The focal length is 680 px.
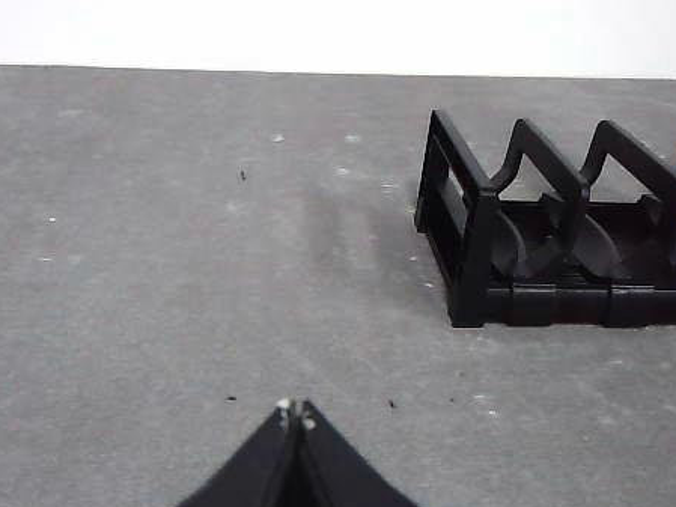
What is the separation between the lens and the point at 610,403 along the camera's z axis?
1.054 feet

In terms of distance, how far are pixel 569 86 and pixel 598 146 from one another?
359 mm

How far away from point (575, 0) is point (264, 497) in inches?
30.96

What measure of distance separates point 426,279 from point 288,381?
12.6 cm

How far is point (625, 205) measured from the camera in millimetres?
462

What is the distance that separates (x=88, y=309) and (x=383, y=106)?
0.406 meters

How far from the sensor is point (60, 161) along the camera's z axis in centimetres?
51.3

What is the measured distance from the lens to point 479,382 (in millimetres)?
327

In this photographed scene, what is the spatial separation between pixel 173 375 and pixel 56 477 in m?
0.072

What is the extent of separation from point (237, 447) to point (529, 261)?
0.629ft

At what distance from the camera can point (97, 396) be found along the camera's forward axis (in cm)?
29.6

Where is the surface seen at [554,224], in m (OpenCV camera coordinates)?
(0.129, -0.017, 0.421)

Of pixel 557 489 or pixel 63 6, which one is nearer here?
pixel 557 489

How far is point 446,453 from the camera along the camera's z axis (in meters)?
0.285

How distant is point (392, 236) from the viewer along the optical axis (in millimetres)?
447

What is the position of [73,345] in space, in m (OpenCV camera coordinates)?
(-0.129, 0.045, 0.325)

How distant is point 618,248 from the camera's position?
0.415 meters

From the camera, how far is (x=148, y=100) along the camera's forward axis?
0.647 metres

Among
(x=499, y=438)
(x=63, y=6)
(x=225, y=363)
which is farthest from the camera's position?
(x=63, y=6)

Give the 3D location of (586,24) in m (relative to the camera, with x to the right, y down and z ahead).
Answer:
(0.269, -0.249, 0.781)

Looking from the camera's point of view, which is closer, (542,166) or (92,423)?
(92,423)

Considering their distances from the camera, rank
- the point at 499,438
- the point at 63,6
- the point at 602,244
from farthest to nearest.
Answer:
the point at 63,6, the point at 602,244, the point at 499,438

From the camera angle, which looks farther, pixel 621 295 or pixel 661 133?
pixel 661 133
